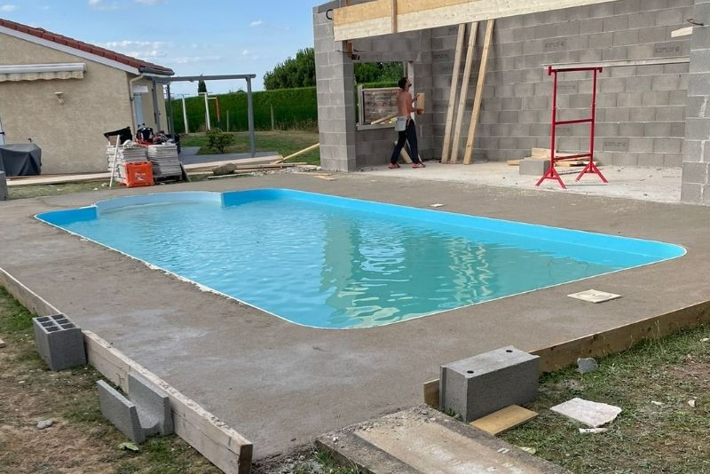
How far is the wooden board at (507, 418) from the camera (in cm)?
318.9
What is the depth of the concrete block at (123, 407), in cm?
327.5
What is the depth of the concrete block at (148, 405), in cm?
328.9
